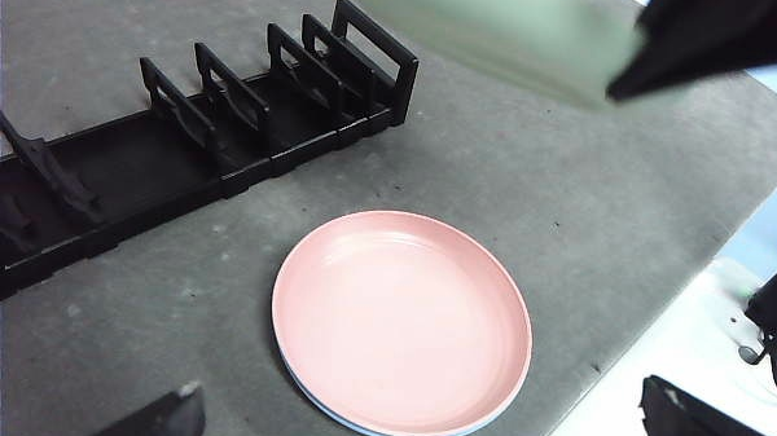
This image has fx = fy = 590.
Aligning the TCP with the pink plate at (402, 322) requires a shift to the left.
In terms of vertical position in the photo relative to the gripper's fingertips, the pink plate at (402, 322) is further up.
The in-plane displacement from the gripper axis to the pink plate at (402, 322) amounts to 2 cm to the left and 15 cm down.
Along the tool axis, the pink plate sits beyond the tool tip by 32 cm.
